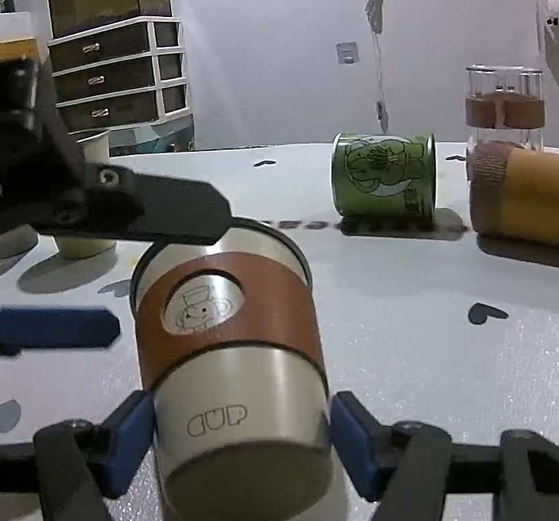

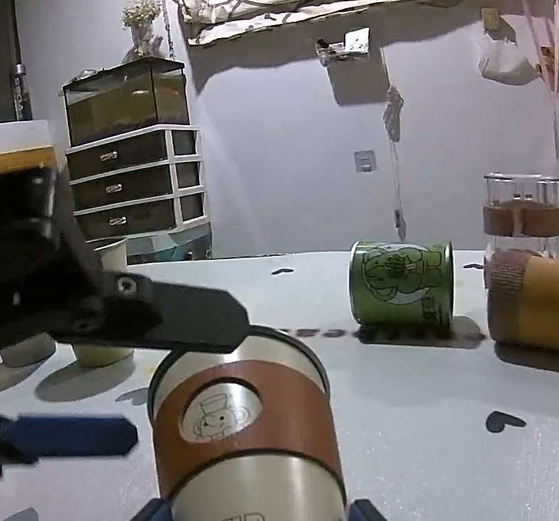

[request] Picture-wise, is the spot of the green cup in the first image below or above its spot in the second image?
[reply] above
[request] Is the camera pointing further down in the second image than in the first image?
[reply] no
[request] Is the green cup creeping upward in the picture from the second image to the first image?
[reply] yes
